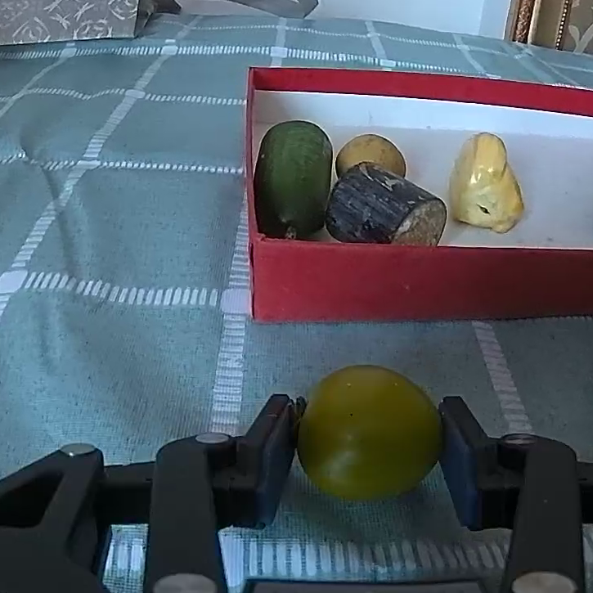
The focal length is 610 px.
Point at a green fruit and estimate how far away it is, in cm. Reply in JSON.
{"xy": [369, 433], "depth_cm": 13.0}
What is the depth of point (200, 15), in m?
0.593
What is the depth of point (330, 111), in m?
0.359
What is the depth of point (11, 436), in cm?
15.2
